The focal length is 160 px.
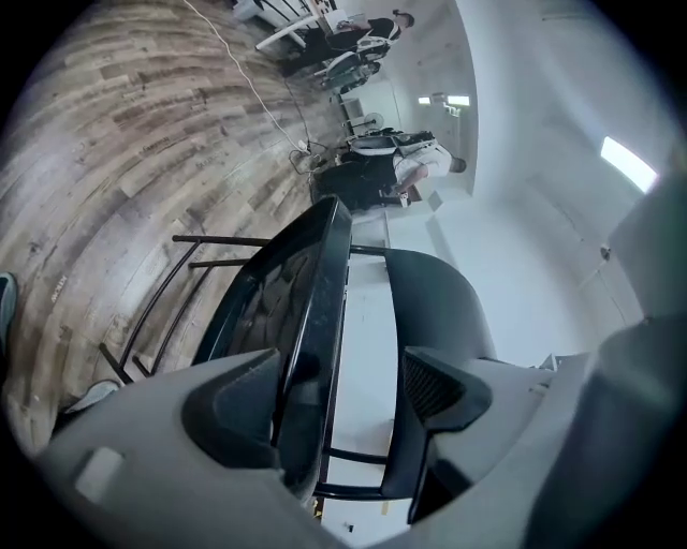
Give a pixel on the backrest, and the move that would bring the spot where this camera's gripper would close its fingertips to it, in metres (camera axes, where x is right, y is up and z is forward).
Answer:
[440, 312], offset (0.171, -0.022, 0.154)

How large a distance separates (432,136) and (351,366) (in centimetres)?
263.9

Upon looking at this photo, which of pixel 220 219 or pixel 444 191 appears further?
pixel 444 191

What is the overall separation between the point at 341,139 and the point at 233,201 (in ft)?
14.882

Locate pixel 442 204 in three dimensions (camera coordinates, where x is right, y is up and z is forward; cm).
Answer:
(158.5, 106.0, 221.0)

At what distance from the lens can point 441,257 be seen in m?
2.000

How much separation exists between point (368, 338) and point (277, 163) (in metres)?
1.982

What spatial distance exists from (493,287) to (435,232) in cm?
118.9

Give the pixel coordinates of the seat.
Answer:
(291,312)

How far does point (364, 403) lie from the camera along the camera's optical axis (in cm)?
135.8

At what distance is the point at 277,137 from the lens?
3.909ft

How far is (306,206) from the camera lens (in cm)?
161.1

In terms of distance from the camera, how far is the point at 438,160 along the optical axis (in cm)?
132.8

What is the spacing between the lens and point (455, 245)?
1.926 meters

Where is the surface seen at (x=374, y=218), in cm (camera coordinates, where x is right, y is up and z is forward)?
(43.5, 72.5, 212.2)

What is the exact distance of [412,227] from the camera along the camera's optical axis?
2.512m

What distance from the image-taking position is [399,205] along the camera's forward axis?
2694 millimetres

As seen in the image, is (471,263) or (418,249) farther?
(418,249)
